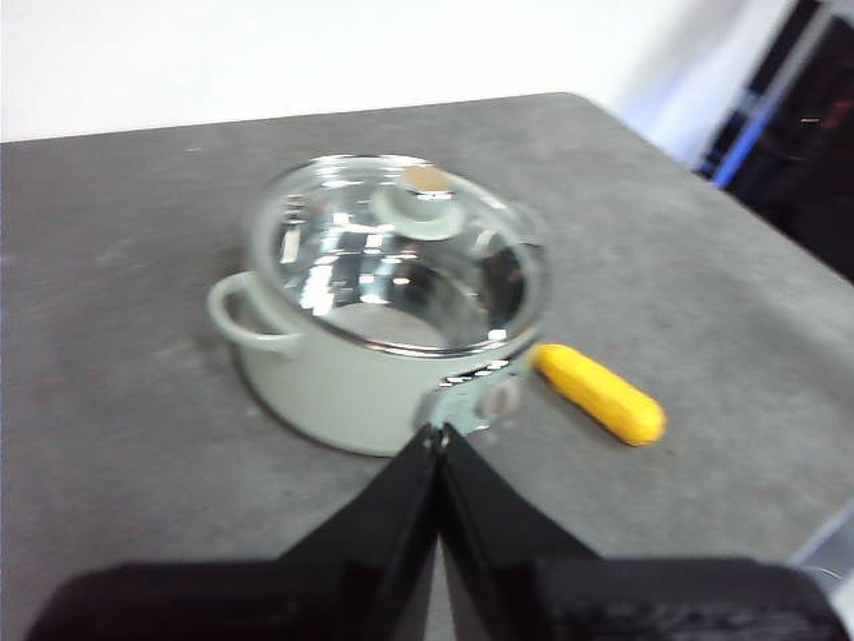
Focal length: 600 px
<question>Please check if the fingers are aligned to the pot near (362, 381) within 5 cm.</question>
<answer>No.</answer>
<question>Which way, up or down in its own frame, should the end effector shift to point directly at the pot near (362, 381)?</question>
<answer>Down.</answer>
